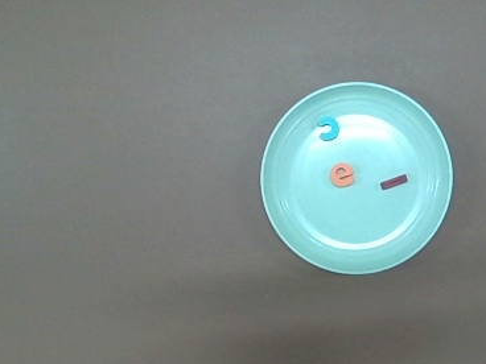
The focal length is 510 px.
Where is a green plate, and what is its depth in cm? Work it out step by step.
Location: (367, 224)
Endpoints: (288, 245), (424, 109)
Apparent size = √((424 − 288)² + (245 − 109)²) = 192 px
Physical size ≈ 19.7 cm
Distance from the camera = focal length × physical size / apparent size = 510 × 19.7 / 192 = 52.3 cm
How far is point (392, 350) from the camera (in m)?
0.577
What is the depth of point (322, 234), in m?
0.553
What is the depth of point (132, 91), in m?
0.542
